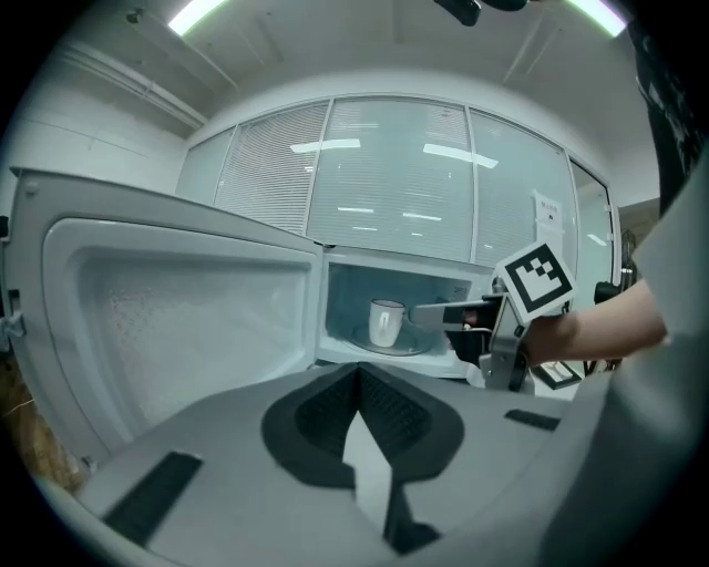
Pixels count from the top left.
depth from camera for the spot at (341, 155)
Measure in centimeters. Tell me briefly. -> Roughly 99.4 centimetres from the viewpoint.
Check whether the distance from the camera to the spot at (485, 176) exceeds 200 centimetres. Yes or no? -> No.
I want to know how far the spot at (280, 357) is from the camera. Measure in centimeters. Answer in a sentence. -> It's roughly 22.9 centimetres from the lens.
